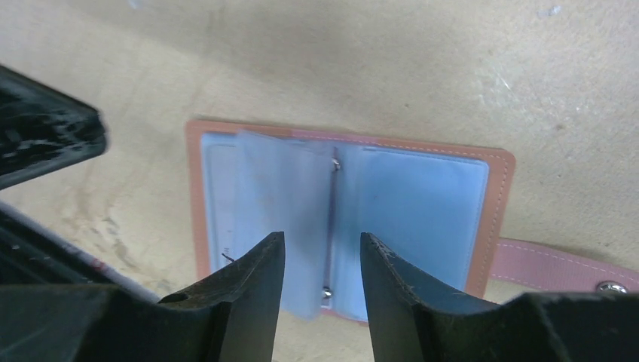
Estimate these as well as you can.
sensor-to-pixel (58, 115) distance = 86 mm.
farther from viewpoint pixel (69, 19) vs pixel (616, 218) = Pixel (69, 19).
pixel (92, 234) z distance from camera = 225 mm.
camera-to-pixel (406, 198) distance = 151 mm.
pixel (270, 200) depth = 168 mm.
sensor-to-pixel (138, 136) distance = 189 mm.
